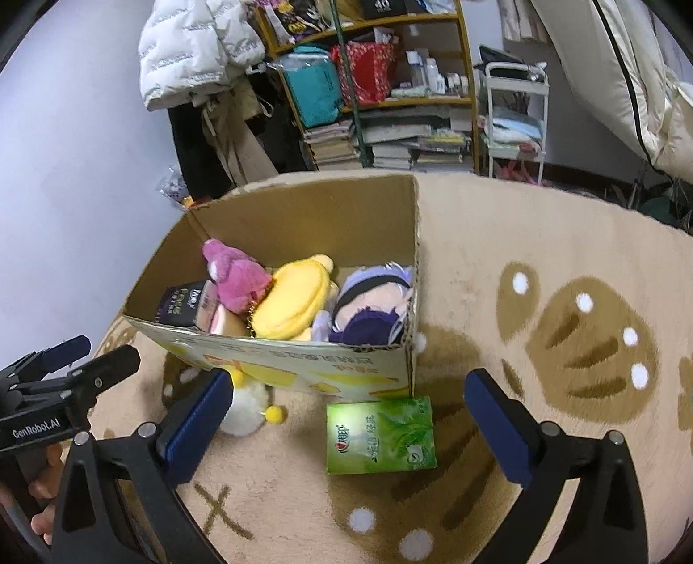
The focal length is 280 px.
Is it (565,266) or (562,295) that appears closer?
(562,295)

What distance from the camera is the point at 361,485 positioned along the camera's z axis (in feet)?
0.549

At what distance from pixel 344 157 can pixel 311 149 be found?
147 mm

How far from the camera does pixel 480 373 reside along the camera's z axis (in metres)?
0.097

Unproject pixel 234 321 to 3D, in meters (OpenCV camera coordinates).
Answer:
(-0.103, 0.036, 0.238)

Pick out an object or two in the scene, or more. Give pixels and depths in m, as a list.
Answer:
- green tissue pack (380, 434): 0.165 m

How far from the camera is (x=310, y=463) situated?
0.610 feet

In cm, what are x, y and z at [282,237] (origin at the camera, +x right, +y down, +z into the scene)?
(-6.8, -4.7, 28.4)

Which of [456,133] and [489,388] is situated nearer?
[489,388]

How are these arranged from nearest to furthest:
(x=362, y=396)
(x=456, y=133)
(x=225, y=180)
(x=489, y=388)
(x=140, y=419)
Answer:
(x=489, y=388), (x=362, y=396), (x=140, y=419), (x=456, y=133), (x=225, y=180)

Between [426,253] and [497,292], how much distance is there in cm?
9.2

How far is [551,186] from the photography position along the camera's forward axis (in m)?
0.956

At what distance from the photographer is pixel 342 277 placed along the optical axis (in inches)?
11.55

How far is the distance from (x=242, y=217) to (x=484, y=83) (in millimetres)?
786

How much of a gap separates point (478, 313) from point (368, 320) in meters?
0.120

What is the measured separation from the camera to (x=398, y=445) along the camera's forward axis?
0.158 metres

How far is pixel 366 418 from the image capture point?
17.5cm

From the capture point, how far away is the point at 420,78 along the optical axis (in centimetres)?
80.0
